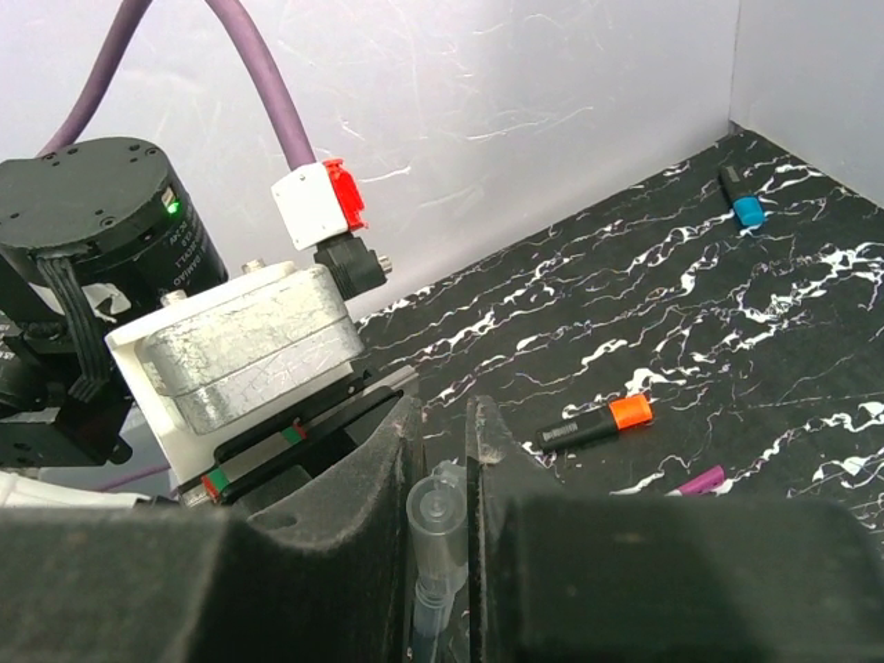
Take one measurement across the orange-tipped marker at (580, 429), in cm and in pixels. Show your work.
Physical size ≈ 10.8 cm
Edge pixels: (538, 444), (649, 405)
Apparent size = √((649 - 538)² + (444 - 405)²) = 118 px
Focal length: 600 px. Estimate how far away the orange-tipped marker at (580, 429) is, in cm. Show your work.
Distance from the camera = focal length · physical size / apparent size = 600 · 10.8 / 118 = 54.9 cm
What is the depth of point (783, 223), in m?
0.674
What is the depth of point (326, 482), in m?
0.089
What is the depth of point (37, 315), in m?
0.204
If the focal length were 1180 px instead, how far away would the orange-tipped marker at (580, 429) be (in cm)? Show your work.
Distance from the camera = focal length · physical size / apparent size = 1180 · 10.8 / 118 = 108.0 cm
